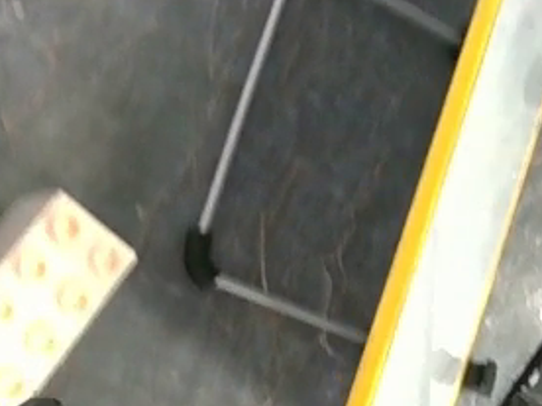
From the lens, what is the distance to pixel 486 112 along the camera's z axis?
253 mm

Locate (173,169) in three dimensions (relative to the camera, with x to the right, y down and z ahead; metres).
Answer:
(-0.040, -0.013, 0.361)

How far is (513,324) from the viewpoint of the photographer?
44.9 centimetres

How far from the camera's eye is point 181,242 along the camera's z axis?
362mm

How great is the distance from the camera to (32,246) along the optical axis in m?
0.257

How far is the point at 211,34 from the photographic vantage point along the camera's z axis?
1.220ft

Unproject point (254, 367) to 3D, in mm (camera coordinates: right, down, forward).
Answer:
(-7, 74, 375)

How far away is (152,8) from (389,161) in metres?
0.132

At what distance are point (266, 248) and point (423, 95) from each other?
11.5 centimetres

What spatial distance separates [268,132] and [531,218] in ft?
0.536

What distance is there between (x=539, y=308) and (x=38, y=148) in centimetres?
27.7

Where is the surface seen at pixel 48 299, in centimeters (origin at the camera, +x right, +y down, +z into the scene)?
(-6.7, 3.0, 25.8)

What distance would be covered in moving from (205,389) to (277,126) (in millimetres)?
121

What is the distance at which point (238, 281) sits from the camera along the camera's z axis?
0.373 metres

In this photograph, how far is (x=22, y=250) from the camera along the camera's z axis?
0.837 feet

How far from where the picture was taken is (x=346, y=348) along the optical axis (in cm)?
39.9

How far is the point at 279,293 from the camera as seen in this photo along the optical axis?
383 millimetres
